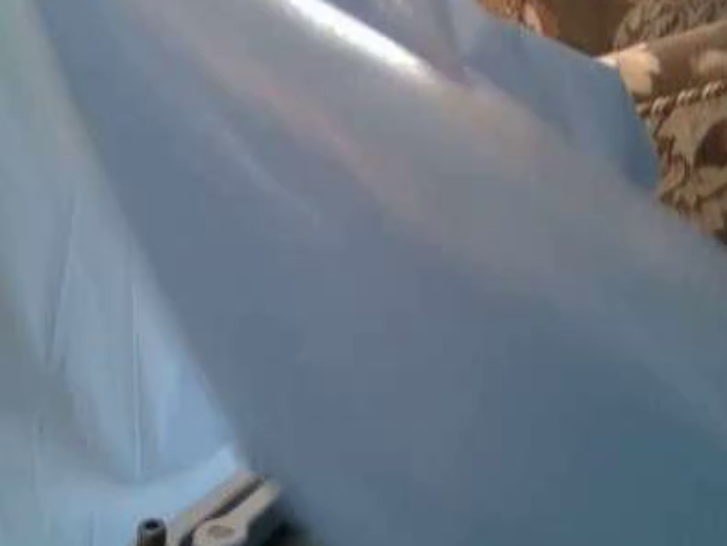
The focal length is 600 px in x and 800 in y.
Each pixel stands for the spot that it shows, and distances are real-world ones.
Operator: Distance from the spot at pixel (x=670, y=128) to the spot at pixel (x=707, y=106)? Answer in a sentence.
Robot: It comes to 38 millimeters.
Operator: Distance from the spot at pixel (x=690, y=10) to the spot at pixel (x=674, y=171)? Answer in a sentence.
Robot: It comes to 605 millimeters.
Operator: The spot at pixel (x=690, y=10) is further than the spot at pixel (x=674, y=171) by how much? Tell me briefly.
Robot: 471 millimeters behind.
